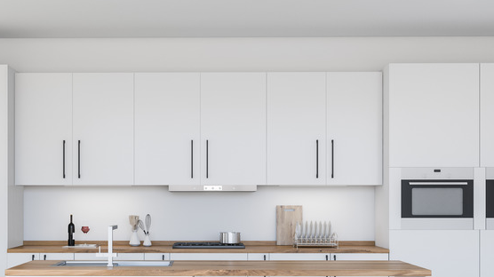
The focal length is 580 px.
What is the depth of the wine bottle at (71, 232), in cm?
567.8
